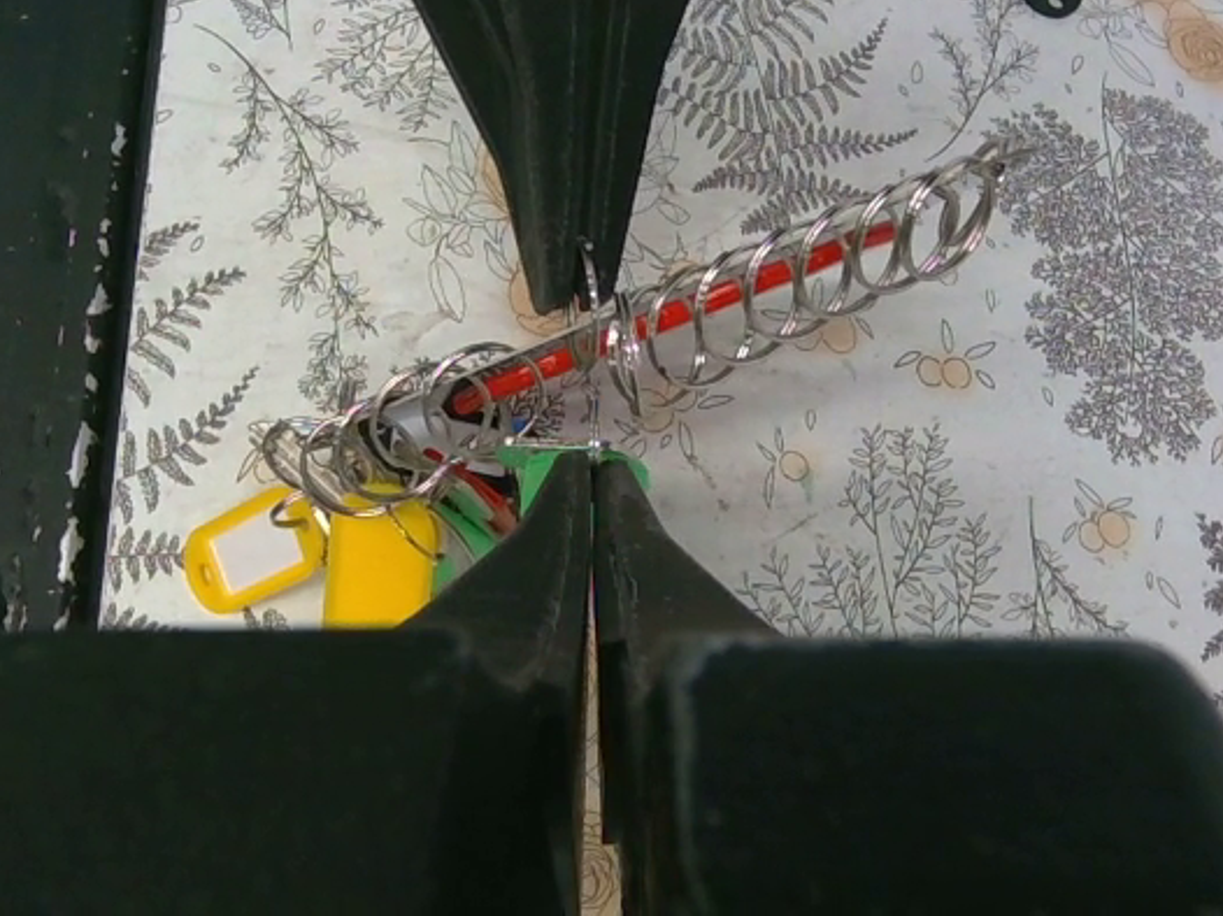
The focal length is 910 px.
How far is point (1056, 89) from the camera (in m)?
0.302
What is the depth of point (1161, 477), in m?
0.261
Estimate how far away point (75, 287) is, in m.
0.242
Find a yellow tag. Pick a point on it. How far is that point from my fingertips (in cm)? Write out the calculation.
Where the fingertips would meet: pixel (594, 482), depth ~ 14.9 cm
Yellow tag: pixel (242, 561), depth ~ 21.4 cm
Forward = object depth - fingertip depth = 21.4 - 14.9 = 6.5 cm
Right of the fingertips ~ -8.3 cm
Down from the fingertips ~ 2.7 cm
Total distance = sqrt(forward**2 + right**2 + down**2) = sqrt(6.5**2 + (-8.3)**2 + 2.7**2) = 10.9 cm
